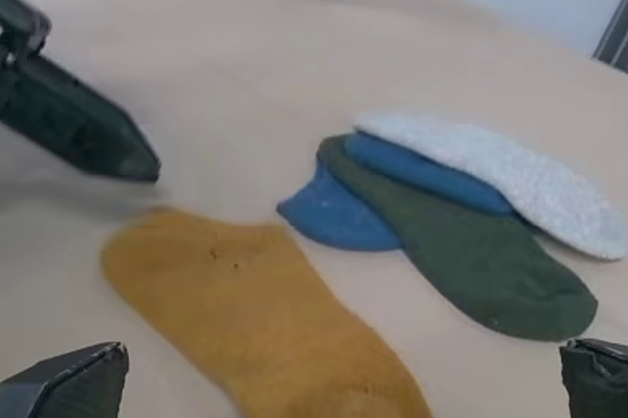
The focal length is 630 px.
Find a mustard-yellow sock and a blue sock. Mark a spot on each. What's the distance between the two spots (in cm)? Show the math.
Mustard-yellow sock: at (331, 401), depth ≈ 25.0 cm
Blue sock: at (398, 162), depth ≈ 35.2 cm
Difference across the image ≈ 12.7 cm
Depth difference = 35.2 − 25.0 = 10.2 cm
Distance = √(difference across the image² + depth difference²) = √(12.7² + 10.2²) = 16.3 cm
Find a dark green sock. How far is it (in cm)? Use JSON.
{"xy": [482, 261], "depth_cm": 32.7}
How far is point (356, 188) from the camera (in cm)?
35.1
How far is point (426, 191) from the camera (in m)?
0.353
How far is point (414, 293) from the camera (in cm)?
31.2
